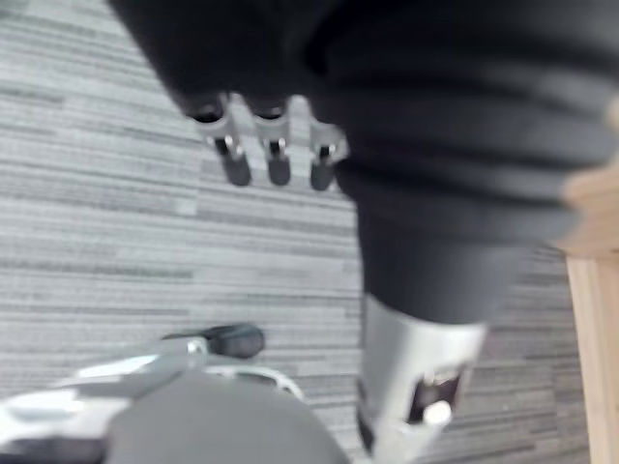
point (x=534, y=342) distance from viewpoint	81cm
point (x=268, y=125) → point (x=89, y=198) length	59cm
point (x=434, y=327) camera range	7cm
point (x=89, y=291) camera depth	53cm
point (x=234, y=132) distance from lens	13cm
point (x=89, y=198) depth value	56cm
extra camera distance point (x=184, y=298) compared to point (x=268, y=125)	44cm
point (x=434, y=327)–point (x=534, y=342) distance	98cm
